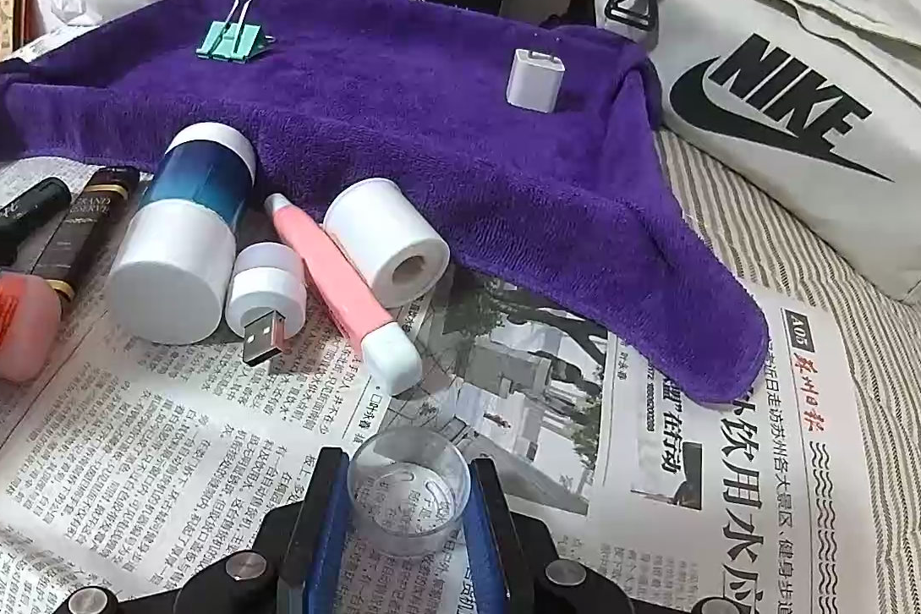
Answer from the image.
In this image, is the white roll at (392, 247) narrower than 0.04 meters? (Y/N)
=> Y.
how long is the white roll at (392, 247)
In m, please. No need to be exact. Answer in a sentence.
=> The estimated length of the white roll at (392, 247) is 0.04 meters.
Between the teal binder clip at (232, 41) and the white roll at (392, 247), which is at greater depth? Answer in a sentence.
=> Of the pair the teal binder clip at (232, 41) and the white roll at (392, 247), the one farther out is the teal binder clip.
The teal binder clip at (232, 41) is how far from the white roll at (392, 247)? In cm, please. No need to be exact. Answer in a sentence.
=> The 3D distance between the white roll at (392, 247) and the teal binder clip at (232, 41) comes to 23 centimeters.
